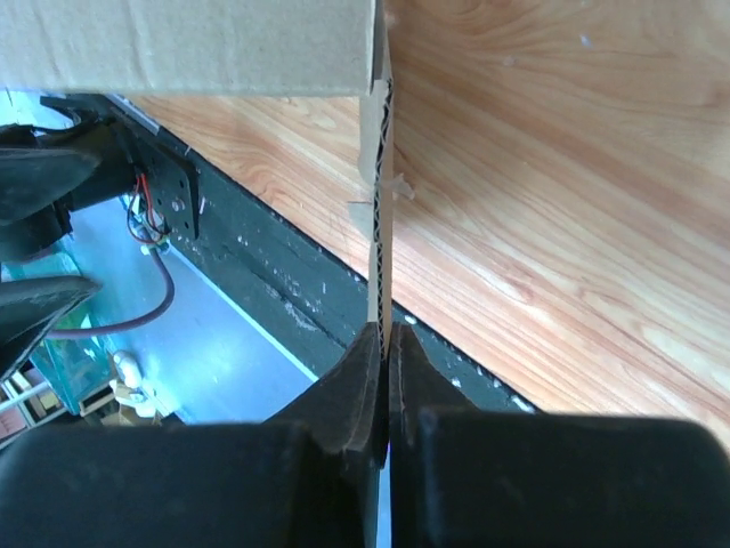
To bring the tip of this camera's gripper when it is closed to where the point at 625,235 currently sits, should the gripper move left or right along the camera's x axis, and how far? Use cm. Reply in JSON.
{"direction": "right", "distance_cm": 9.5}

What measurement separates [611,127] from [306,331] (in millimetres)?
250

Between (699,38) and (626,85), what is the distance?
0.022 metres

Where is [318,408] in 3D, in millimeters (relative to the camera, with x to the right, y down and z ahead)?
(-7, 22, 81)

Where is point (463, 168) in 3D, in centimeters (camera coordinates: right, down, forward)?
(4.3, -4.6, 21.0)

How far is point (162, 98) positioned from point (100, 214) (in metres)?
0.272

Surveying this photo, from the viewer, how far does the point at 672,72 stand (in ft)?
0.466

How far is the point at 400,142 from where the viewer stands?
0.227m

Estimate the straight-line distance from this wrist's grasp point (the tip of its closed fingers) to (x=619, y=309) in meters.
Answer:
0.108

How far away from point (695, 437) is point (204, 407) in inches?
26.22

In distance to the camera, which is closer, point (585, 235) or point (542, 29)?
point (542, 29)

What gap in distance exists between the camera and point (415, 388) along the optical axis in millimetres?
89

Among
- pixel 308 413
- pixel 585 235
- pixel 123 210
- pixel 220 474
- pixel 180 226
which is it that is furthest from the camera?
pixel 123 210

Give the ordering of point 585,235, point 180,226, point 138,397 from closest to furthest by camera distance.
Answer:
point 585,235, point 180,226, point 138,397

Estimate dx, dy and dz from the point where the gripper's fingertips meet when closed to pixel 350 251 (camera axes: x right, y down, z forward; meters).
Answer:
(-0.008, -0.030, 0.141)

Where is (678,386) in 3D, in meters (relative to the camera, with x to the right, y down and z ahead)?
(0.123, 0.044, 0.186)

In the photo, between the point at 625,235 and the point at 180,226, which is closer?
the point at 625,235

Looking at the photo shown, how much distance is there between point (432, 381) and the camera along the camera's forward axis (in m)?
0.094

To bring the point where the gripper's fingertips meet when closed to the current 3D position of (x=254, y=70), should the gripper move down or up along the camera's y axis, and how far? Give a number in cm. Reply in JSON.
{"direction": "up", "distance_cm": 5.6}

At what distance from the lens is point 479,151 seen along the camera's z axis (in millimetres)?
200

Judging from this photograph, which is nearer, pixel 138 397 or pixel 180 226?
pixel 180 226

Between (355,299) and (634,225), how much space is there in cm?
17.3

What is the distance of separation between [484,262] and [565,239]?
4.2 cm

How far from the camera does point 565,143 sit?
0.175m

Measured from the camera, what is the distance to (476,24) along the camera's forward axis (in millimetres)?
177

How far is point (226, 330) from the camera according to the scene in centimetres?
46.8

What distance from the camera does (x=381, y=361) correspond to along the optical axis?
0.349ft
